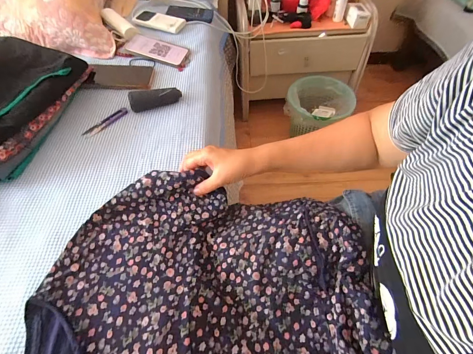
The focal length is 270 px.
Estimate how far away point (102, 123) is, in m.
0.556
